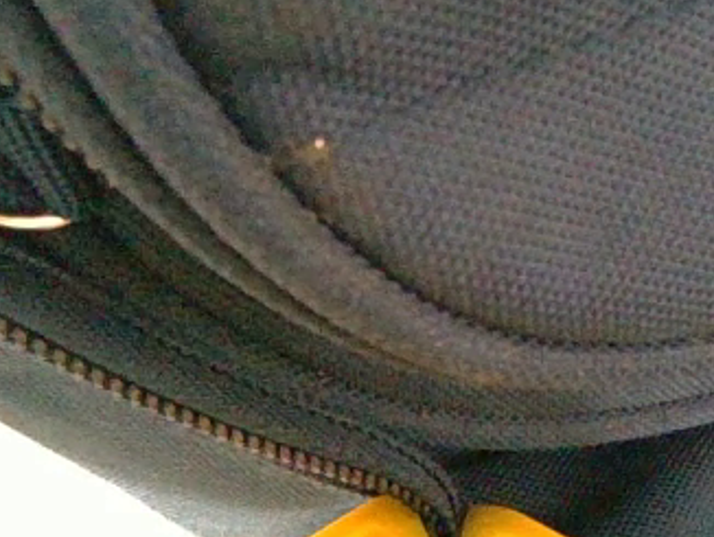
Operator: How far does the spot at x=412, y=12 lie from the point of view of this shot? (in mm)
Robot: 62
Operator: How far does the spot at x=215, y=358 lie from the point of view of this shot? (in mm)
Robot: 85
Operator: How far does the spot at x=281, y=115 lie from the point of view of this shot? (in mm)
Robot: 66
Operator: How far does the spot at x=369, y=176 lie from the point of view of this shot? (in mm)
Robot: 69
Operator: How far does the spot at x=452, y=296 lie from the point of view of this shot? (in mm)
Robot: 76
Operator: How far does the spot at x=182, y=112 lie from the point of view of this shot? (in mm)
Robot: 63
